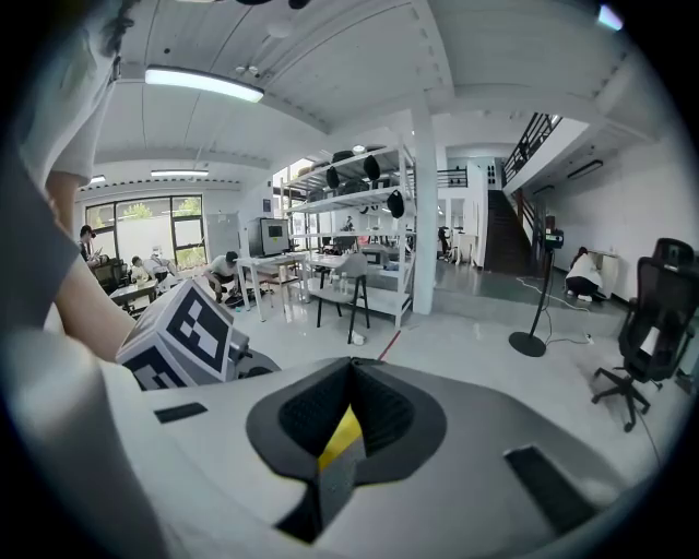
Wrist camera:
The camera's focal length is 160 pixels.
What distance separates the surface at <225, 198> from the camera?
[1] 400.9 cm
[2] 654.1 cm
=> 1
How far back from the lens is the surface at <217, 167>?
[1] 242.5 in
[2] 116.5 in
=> 2
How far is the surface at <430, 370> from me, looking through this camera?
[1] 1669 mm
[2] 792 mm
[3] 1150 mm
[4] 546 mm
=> 3
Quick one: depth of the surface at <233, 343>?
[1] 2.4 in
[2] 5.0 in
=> 2
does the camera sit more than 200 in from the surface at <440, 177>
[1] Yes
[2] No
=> 1
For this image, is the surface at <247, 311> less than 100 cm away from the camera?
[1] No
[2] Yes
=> 1
